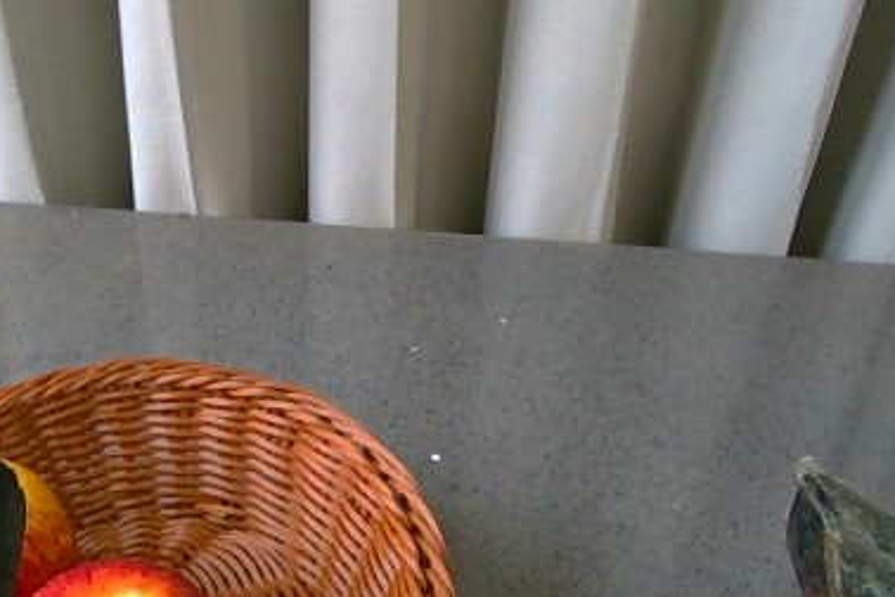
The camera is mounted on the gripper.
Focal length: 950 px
How far from the camera would you say the basket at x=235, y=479 is?
Answer: The depth is 40.5 cm.
If I wanted my jaws lined up with the basket, how far would I slide sideways?
Answer: About 4.1 cm left, I think.
